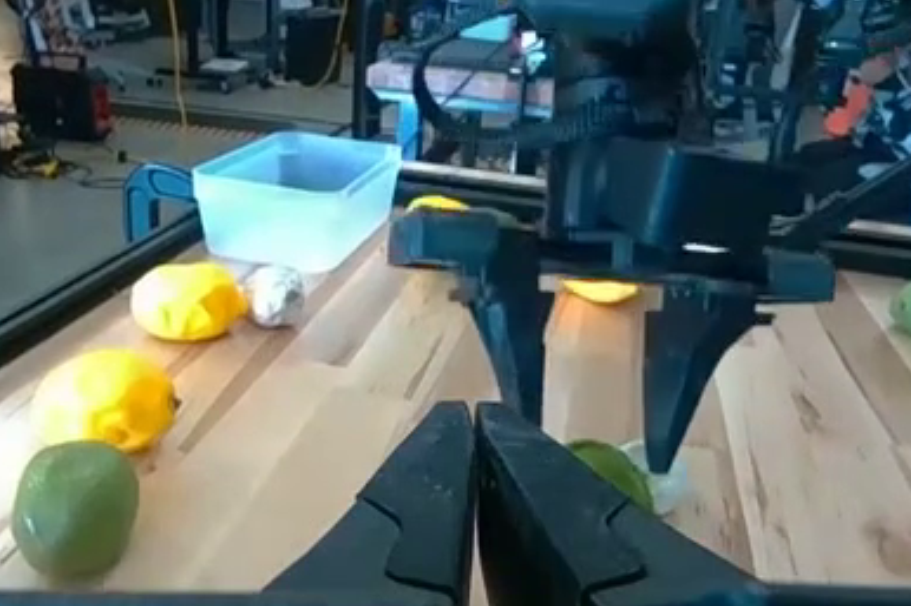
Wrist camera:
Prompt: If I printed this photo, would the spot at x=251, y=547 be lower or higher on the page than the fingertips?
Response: lower

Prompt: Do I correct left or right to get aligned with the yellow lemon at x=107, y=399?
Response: left

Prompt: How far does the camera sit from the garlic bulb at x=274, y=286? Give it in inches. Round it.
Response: 19 in

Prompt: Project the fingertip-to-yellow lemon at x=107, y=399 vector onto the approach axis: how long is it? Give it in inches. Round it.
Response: 9 in

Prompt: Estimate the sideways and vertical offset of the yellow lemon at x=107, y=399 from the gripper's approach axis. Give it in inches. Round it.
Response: left 6 in, down 4 in

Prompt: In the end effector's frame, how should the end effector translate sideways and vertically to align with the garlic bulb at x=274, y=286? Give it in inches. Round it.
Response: left 4 in, down 4 in

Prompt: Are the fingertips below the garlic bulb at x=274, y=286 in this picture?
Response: yes

